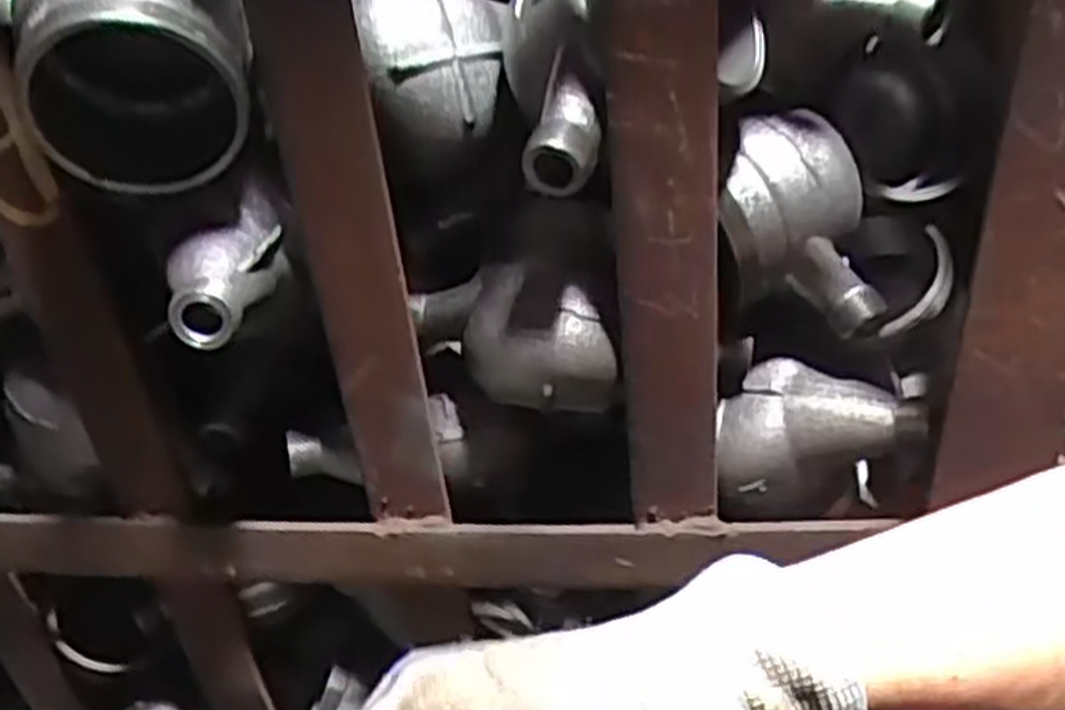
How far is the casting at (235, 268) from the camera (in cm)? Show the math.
Edge pixels: (171, 330), (282, 219)
Physical size ~ 6.4 cm
Size in pixels = sqrt((282 - 171)**2 + (330 - 219)**2) = 157 px
Focal length ~ 1020 px
Depth = focal length * physical size / size in pixels = 1020 * 6.4 / 157 = 41.6 cm
